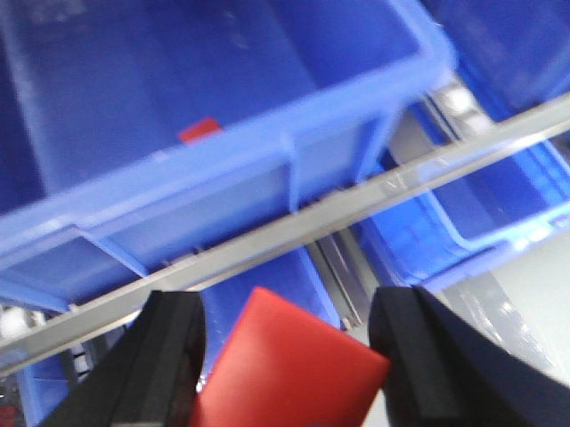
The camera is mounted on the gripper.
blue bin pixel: column 223, row 177
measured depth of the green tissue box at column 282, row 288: green tissue box not found
